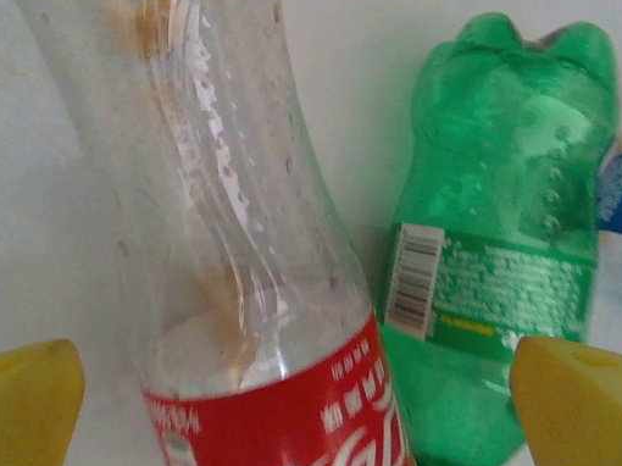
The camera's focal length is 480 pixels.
Relative to my fingertips, how far to the side is the green bottle? Measure in cm.
Answer: right: 5.5 cm
How far forward, along the gripper's axis, is the green bottle from the tips of the jaws? Measure in cm.
Answer: 3.1 cm
